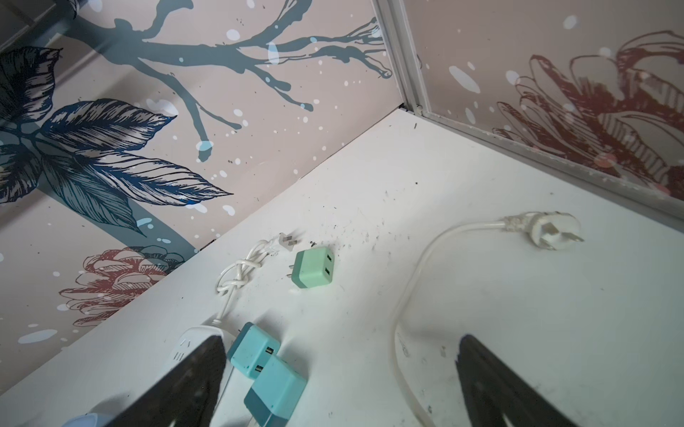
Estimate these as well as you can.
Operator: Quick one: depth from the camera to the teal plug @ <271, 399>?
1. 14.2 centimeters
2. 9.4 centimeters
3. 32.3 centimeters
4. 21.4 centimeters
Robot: 4.
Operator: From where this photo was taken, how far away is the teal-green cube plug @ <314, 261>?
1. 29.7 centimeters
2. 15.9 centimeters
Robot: 1.
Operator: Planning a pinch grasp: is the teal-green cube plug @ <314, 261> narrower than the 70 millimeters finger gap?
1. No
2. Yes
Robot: 2.
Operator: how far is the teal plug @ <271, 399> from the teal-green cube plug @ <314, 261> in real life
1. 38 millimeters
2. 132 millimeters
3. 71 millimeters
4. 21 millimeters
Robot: 2.
